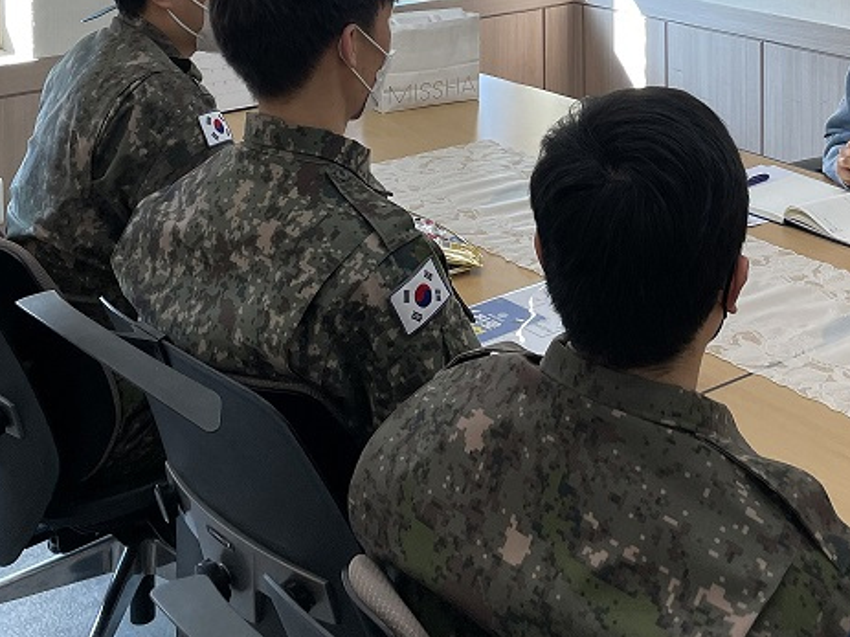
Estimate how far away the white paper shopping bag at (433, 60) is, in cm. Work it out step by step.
Edge pixels: (381, 73), (480, 73)
Real size ≈ 23.7 cm
Apparent size = 480 - 381 = 99 px
Focal length ≈ 1560 px
Depth = focal length · real size / apparent size = 1560 · 23.7 / 99 = 373.5 cm
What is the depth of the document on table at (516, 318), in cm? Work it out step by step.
Edge pixels: (479, 340), (557, 314)
Real size ≈ 12.6 cm
Apparent size = √((557 - 479)² + (340 - 314)²) = 82 px
Depth = focal length · real size / apparent size = 1560 · 12.6 / 82 = 239.7 cm
